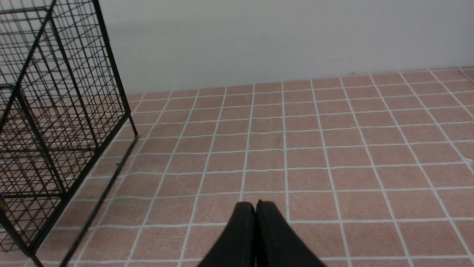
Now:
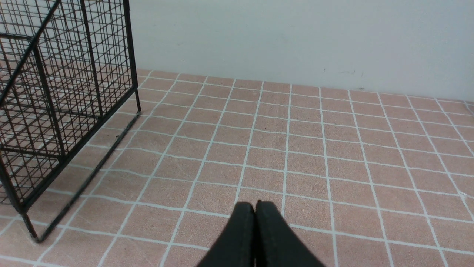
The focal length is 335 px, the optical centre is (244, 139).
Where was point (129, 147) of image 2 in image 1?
[130, 172]
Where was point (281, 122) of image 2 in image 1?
[276, 121]
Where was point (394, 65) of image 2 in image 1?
[381, 44]
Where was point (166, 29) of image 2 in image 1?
[150, 51]
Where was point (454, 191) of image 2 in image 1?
[459, 159]
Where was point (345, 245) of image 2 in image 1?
[354, 232]
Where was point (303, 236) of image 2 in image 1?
[310, 230]
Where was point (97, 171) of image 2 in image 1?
[102, 202]
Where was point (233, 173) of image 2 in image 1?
[234, 180]
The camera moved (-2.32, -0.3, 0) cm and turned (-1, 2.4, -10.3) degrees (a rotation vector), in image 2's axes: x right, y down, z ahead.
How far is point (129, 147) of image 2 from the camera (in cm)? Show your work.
Match in image 1: (130, 172)
Lens distortion: small
Corrected for the turn = (130, 172) rotated by (1, -2.4, 10.3) degrees = (111, 144)
Shift in x = 111 - 129 = -18 px
Pixels from centre = 111 - 244 = -133 px
Depth = (focal length * move right - pixels from centre * move ahead) / shift = (335 * (-2.32) - (-133) * 0) / (-18) = (-777.2 - 0) / (-18) = -777.2 / (-18) = 43.2 cm
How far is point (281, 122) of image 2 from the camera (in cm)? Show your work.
Match in image 1: (276, 121)
Lens distortion: small
Corrected for the turn = (276, 121) rotated by (1, -2.4, 10.3) degrees = (265, 120)
Shift in x = 265 - 281 = -16 px
Pixels from centre = 265 - 244 = 21 px
Depth = (focal length * move right - pixels from centre * move ahead) / shift = (335 * (-2.32) - 21 * 0) / (-16) = (-777.2 - 0) / (-16) = -777.2 / (-16) = 48.6 cm
